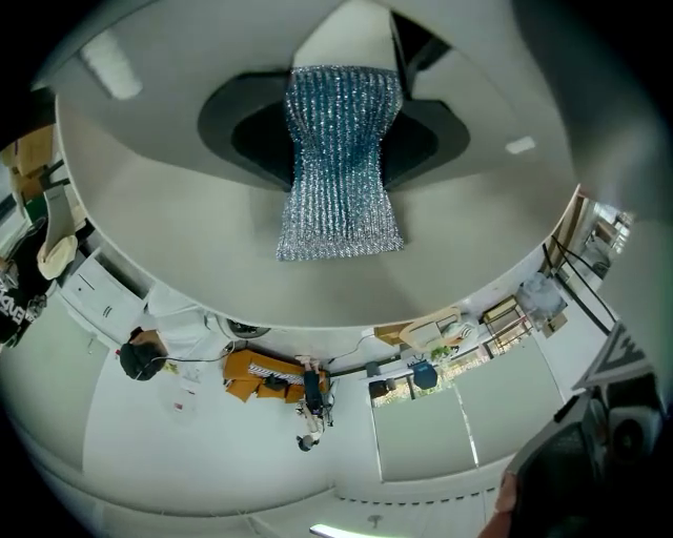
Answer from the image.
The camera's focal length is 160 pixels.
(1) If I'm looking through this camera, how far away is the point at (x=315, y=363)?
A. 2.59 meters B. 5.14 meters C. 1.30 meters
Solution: A
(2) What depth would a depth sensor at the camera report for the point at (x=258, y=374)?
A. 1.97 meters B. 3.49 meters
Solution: A
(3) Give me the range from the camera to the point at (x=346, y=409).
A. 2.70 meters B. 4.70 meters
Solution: A
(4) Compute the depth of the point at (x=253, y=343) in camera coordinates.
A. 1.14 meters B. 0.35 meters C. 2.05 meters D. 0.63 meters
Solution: C
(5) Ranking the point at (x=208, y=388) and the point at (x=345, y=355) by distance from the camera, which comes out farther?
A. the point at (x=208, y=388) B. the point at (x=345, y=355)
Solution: B
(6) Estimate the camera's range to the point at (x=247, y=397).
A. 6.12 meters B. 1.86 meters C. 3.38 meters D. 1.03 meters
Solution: B
